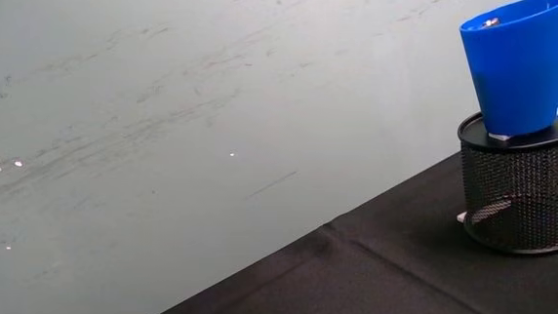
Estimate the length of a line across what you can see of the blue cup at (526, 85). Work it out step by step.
Actual span ≈ 9.4 cm
Opposite edges: (507, 5), (538, 130)
Span in pixels = √((538 - 507)² + (130 - 5)²) = 129 px
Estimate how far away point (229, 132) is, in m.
0.699
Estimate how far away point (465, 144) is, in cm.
30.7
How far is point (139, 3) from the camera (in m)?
0.591
